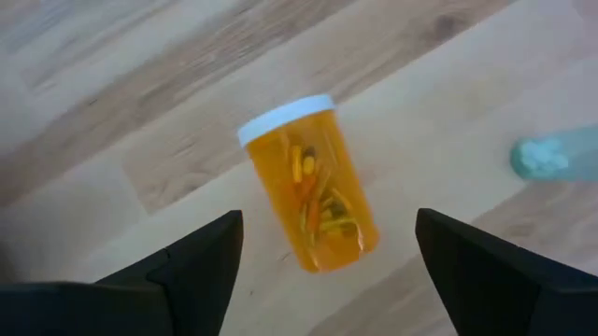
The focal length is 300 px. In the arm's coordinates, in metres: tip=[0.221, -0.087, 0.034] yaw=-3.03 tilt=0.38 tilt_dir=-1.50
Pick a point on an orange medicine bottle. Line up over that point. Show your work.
Orange medicine bottle: at (308, 190)
Spot straight below the gripper: (324, 216)
Error right in the image ≈ -0.008 m
Error up in the image ≈ 0.011 m
Image right, in the arm's axes = (cos(yaw), sin(yaw)) = (cos(-3.03), sin(-3.03)) = (-0.994, -0.111)
Image up, in the arm's axes = (-sin(yaw), cos(yaw)) = (0.111, -0.994)
Move = error right × image right + error up × image up = -0.008 × (-0.994, -0.111) + 0.011 × (0.111, -0.994) = (0.009, -0.010) m
New position = tip + move = (0.221, -0.087) + (0.009, -0.010) = (0.230, -0.097) m
Length of the move = √(0.009² + (-0.010)²) = 0.013 m
Already lined up (within 0.02 m)? 0.013 < 0.02, so yes
